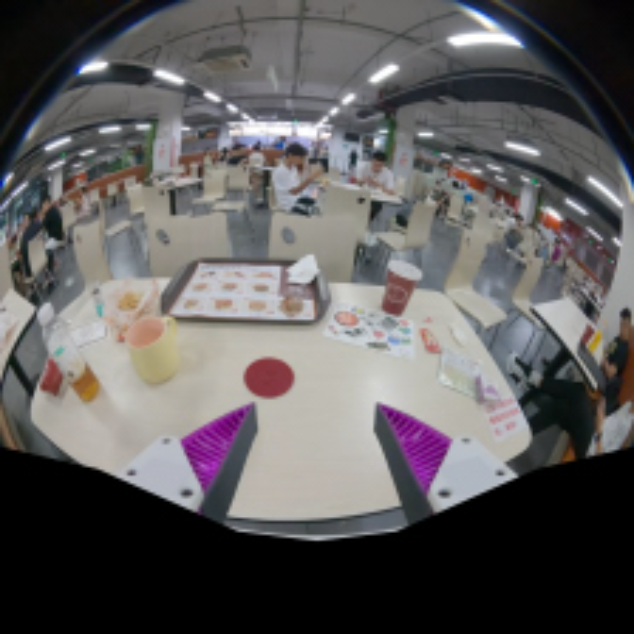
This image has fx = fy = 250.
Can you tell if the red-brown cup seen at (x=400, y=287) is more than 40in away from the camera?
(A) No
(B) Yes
A

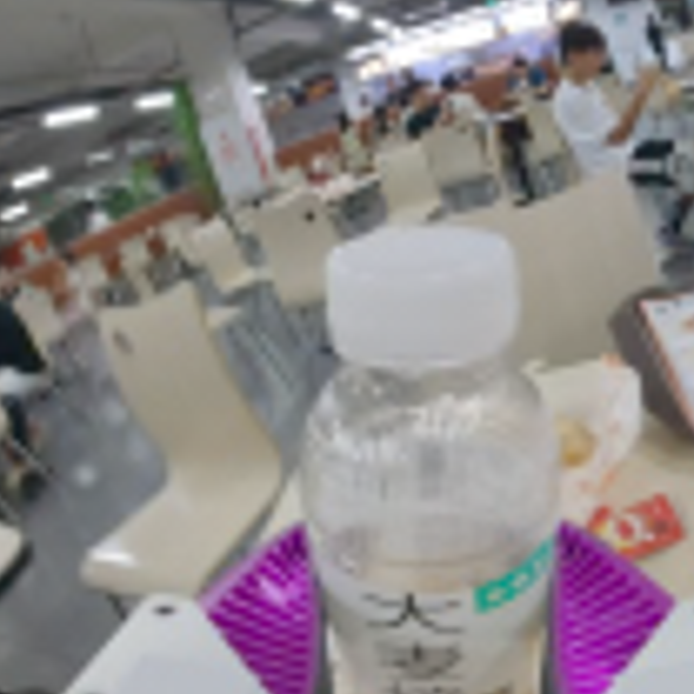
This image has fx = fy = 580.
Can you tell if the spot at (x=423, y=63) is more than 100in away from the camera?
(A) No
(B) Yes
B

